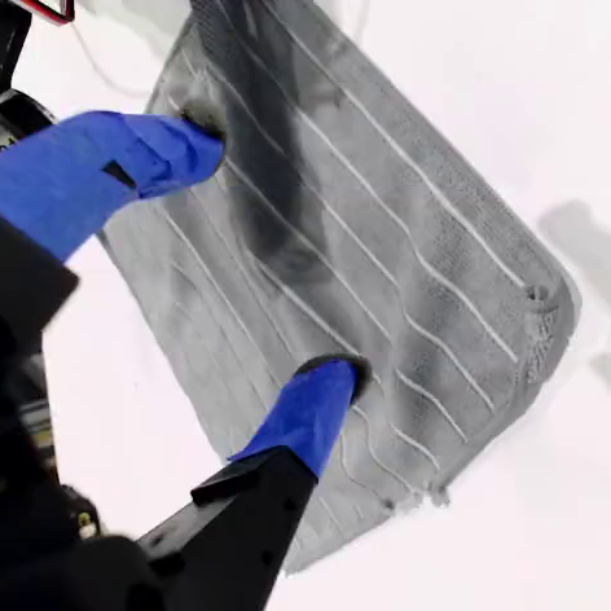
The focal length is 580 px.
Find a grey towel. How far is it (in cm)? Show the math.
Pixel: (343, 232)
Edge pixels: (186, 27), (457, 473)
Span in pixels = √((457 − 186)² + (473 − 27)²) = 522 px
Actual span ≈ 29.0 cm
Depth = focal length × actual span ÷ span in pixels = 580 × 29.0 ÷ 522 = 32.2 cm
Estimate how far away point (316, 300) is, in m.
0.324
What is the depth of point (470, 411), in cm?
27.3
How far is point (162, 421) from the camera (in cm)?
51.9
